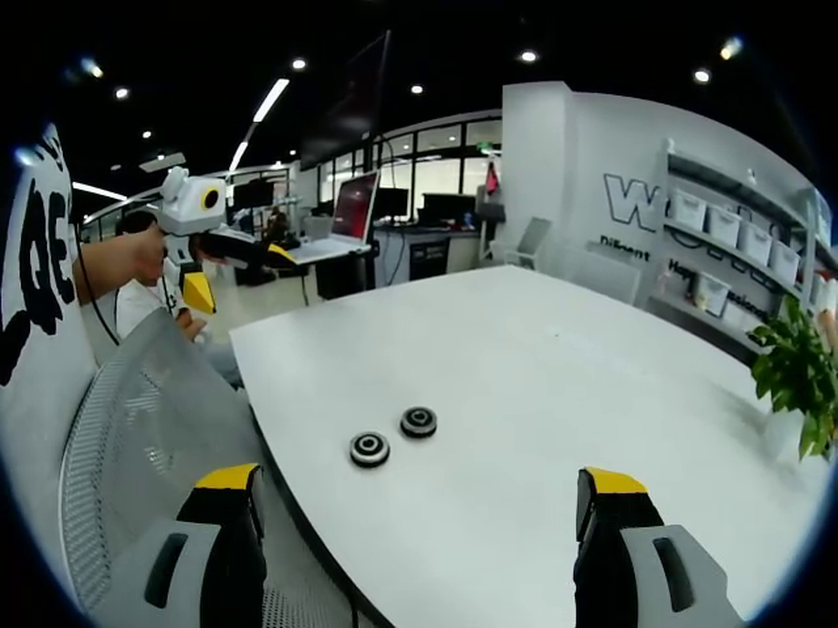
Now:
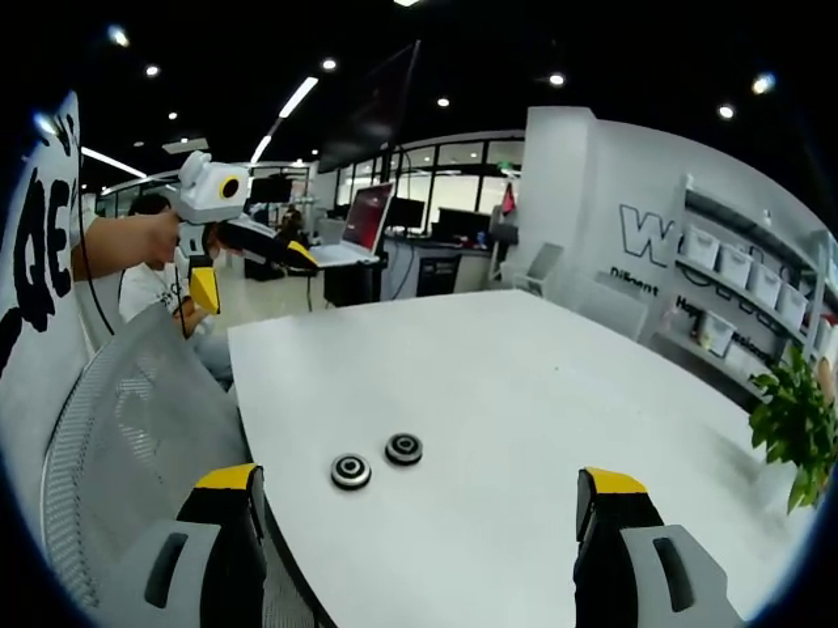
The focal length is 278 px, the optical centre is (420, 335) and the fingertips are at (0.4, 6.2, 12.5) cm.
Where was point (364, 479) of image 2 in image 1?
[383, 456]
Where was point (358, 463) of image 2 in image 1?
[375, 440]
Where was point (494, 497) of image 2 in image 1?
[509, 462]
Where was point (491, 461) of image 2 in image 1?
[503, 427]
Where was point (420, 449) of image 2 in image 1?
[435, 420]
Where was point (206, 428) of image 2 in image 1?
[221, 428]
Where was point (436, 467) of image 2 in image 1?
[450, 438]
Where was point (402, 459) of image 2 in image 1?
[418, 432]
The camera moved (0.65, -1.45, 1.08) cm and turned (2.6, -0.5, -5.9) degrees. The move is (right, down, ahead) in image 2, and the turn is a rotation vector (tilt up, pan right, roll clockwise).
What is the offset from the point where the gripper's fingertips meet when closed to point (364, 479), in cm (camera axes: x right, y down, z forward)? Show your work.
Same point in image 1: (383, 456)
Lens distortion: too large to triangulate
Estimated depth: about 25.4 cm
Right of the camera: about -5.8 cm
Down from the camera: about 14.8 cm
Offset = (right, down, depth) - fingertips = (-5.8, 14.8, 25.4) - (0.4, 6.2, 12.5) = (-6.2, 8.6, 12.9) cm
Between the fingers? no
